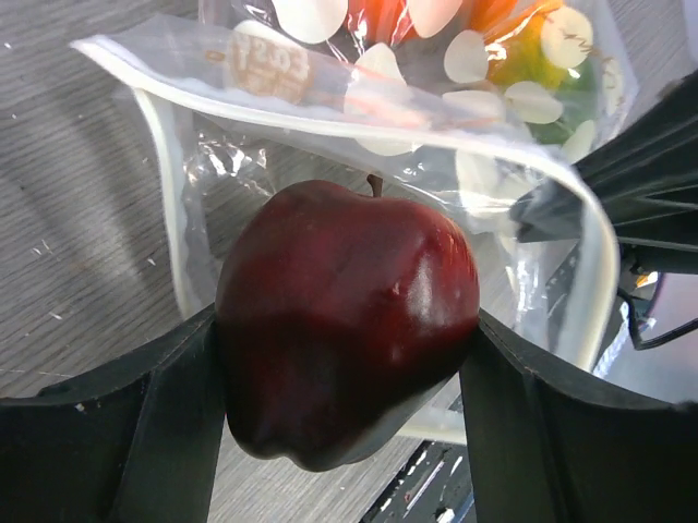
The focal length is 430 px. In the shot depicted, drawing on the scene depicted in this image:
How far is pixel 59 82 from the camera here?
13.8cm

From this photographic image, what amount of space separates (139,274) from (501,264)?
0.220 metres

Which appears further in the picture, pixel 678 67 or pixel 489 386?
pixel 678 67

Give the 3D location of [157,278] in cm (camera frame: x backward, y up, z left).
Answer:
(-15.9, -0.6, 7.2)

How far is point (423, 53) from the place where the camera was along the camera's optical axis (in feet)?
0.617

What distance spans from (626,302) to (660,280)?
0.076m

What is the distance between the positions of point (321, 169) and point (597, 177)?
0.112 metres

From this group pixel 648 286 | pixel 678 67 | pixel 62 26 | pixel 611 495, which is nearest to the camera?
pixel 611 495

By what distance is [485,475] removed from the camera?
10.7 centimetres

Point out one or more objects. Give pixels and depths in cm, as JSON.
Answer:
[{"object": "dark red apple", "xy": [344, 316], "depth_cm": 9.8}]

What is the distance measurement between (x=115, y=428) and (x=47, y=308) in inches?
3.68

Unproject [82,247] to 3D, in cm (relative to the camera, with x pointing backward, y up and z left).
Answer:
(-14.4, 0.5, 9.1)

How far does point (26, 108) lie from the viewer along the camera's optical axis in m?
0.133

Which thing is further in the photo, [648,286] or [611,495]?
[648,286]

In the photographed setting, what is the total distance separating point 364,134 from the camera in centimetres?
12.6

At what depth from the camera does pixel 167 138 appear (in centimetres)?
15.2

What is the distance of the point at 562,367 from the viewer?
0.090 m

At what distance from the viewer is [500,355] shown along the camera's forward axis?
0.323 ft
